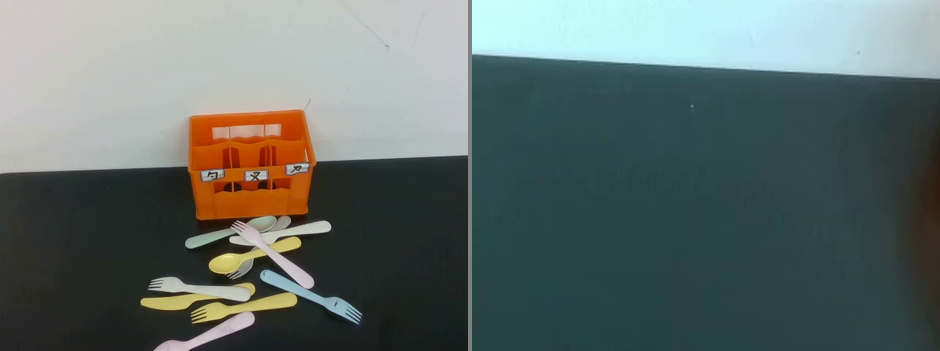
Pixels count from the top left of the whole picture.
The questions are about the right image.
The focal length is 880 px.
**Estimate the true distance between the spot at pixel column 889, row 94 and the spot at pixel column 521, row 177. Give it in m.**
0.233 m

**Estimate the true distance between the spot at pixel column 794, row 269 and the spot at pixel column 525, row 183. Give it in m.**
0.140 m

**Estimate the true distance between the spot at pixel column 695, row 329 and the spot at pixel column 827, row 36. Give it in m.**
0.247 m

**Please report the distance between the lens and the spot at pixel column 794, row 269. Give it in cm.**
41.4 cm

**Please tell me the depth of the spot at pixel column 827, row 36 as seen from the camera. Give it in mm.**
555 mm

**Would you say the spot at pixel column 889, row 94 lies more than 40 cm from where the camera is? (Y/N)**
Y

